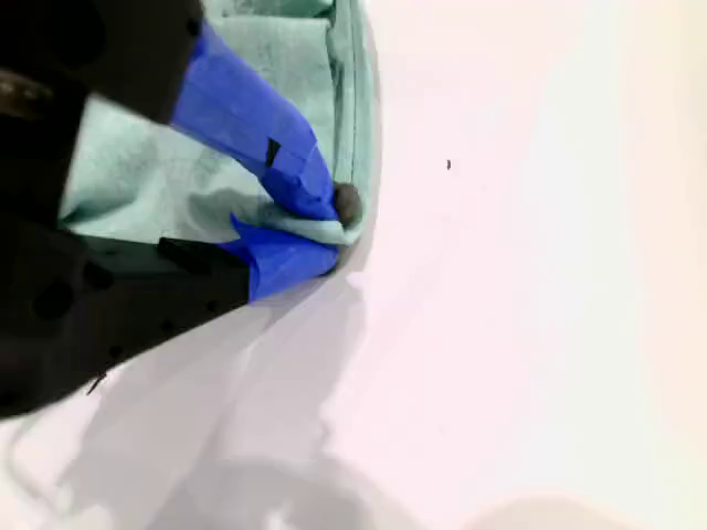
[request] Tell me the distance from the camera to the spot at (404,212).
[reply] 6 inches.
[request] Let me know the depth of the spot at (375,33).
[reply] 7 inches.
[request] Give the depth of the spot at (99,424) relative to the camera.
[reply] 6 inches.
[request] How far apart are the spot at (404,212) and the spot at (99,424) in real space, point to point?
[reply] 5 inches.
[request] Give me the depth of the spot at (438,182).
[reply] 6 inches.
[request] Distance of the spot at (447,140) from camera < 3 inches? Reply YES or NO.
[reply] NO.
